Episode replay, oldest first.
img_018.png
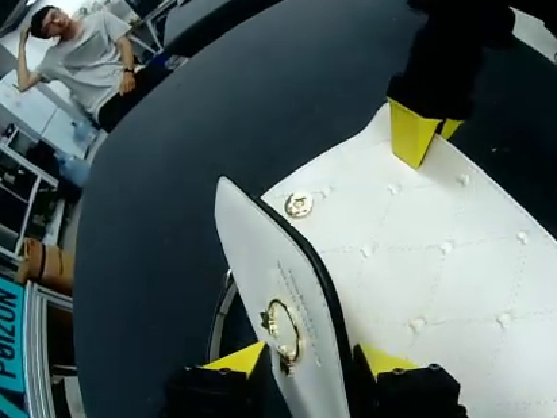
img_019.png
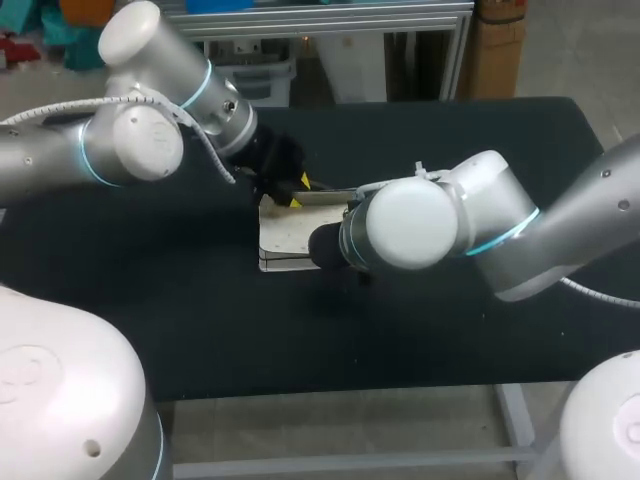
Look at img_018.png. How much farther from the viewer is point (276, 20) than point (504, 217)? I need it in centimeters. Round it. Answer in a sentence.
My estimate is 34 cm.

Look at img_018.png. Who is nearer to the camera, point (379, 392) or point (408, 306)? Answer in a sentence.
The closer one is point (379, 392).

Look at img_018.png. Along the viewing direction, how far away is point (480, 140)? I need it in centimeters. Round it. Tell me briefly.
Around 17 cm.

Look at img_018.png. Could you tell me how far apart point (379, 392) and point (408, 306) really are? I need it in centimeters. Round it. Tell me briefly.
Approximately 7 cm.

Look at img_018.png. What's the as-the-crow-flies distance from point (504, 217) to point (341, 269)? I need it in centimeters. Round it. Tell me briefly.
Around 9 cm.

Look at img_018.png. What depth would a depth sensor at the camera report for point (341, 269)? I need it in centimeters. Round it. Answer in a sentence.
I'd estimate 15 cm.

